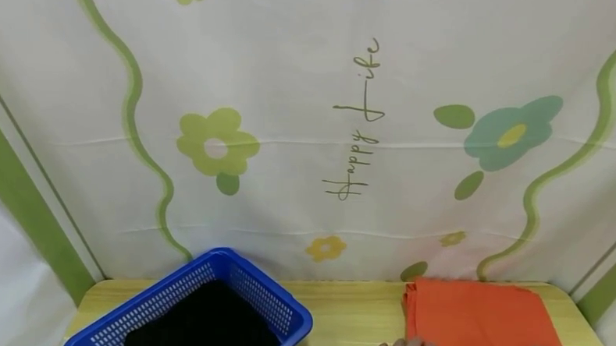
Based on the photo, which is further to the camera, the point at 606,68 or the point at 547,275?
the point at 547,275

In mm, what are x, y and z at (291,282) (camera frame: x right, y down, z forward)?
(-36, 270, 784)

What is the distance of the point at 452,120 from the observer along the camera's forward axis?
516 mm

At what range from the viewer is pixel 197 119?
1.605 ft

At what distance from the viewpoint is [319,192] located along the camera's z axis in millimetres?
607

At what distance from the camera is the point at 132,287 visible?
78.0 cm

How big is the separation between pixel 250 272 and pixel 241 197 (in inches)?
7.11

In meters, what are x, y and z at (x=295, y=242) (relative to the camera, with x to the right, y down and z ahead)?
(-0.024, 0.150, 0.691)

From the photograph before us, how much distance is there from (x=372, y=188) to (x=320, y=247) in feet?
0.617

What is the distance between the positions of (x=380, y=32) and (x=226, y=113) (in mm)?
214

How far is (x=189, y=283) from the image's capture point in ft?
2.192

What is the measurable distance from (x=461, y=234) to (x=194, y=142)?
0.519 m

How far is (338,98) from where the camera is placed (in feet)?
1.609

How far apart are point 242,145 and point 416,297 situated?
1.543 feet

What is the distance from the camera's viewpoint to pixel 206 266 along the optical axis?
69.2 cm

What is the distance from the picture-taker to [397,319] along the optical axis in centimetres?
68.6

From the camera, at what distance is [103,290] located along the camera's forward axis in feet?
2.436

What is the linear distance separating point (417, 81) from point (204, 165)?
319mm

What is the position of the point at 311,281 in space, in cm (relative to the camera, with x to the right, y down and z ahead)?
(0.8, 26.6, 78.2)
